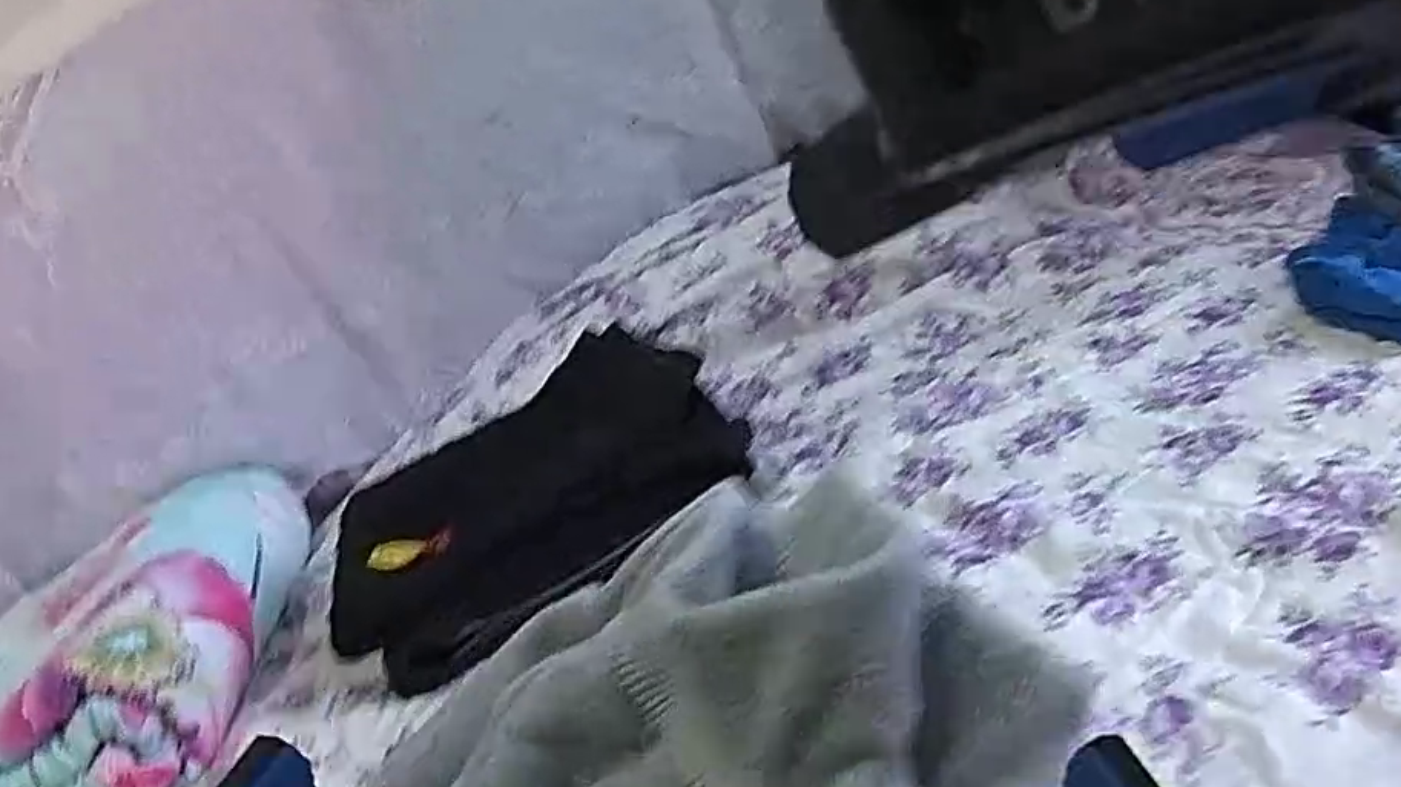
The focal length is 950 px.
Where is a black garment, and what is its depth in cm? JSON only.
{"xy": [533, 508], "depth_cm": 55.3}
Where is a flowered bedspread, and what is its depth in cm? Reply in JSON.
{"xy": [1352, 583], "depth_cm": 25.6}
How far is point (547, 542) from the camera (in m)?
0.55
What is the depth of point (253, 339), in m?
0.85
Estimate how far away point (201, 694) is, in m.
0.53
